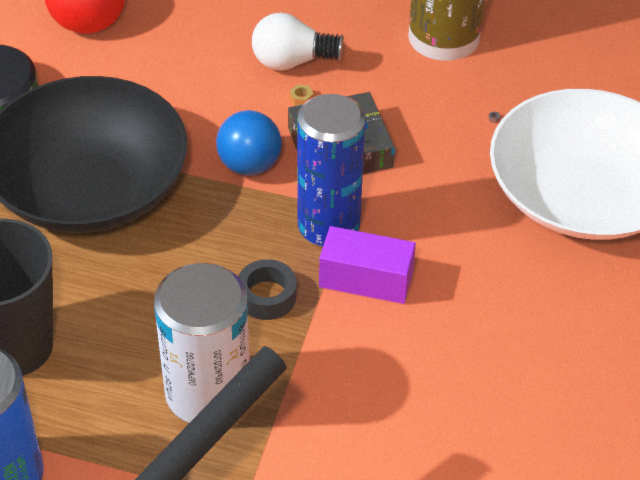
At what distance from the camera does the spot at pixel (98, 129) appear?
Answer:
1.31 meters.
Can you tell how far the ball at (248, 142) is from the camera?
Answer:
1.25 meters.
The can at (200, 334) and the spot at pixel (585, 232): which of them is farther from the lens?
Answer:
The spot at pixel (585, 232).
What depth does the camera see the bowl at (573, 162) at?
Answer:
1.30 meters.
What's the depth to the bulb at (292, 42)?
Answer:
1.34 meters.
How far into the scene is the spot at pixel (146, 292), counting from the camera?
Answer:
1.20 meters.
